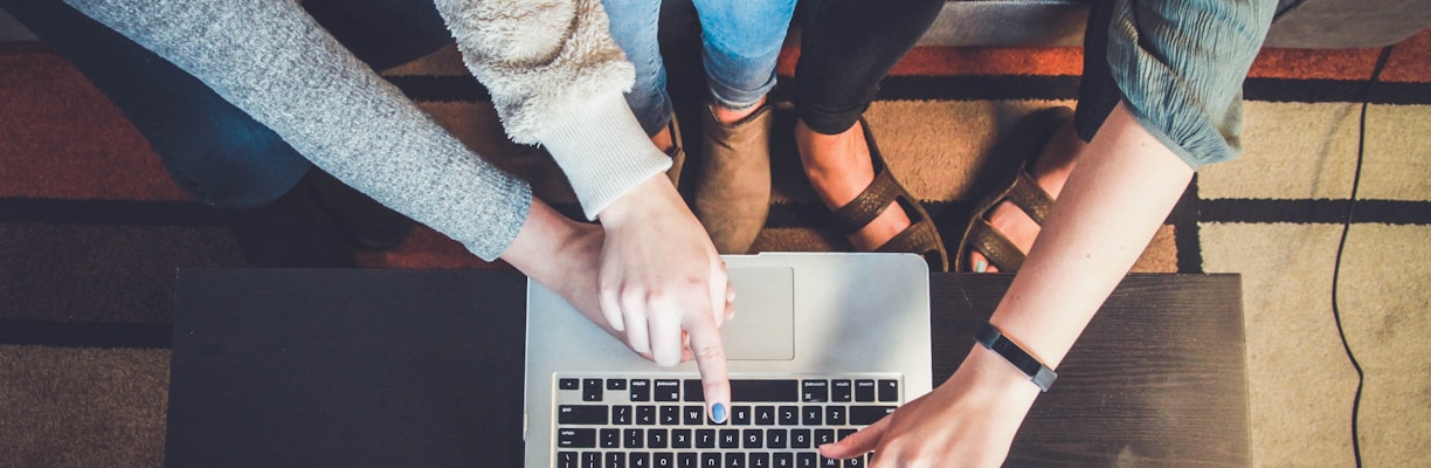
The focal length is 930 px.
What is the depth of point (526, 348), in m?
0.640
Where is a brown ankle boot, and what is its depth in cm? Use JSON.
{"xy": [734, 179], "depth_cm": 96.8}
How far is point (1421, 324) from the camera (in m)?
1.051
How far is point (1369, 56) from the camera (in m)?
1.096
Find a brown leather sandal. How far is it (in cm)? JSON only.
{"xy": [1014, 193], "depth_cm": 100.1}
